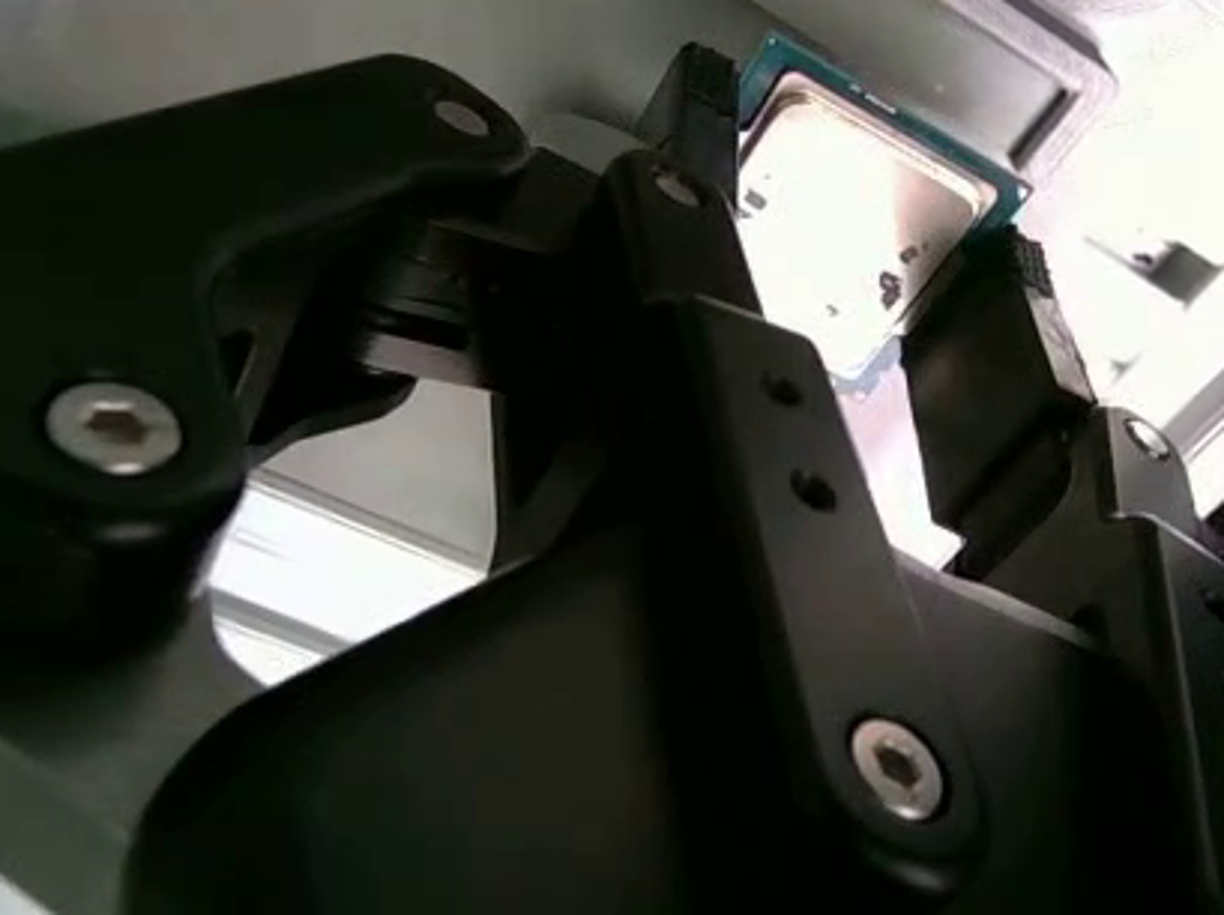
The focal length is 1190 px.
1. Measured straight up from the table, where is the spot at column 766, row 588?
approximately 11.3 cm
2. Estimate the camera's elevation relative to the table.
approximately 16.3 cm
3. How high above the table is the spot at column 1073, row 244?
approximately 0.0 cm
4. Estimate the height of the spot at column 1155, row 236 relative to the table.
approximately 0.0 cm
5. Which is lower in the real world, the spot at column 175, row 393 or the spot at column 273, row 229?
the spot at column 273, row 229
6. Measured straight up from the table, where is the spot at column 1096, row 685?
approximately 10.5 cm
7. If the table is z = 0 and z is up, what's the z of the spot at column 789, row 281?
approximately 3.1 cm
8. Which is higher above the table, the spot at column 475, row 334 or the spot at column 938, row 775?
the spot at column 938, row 775
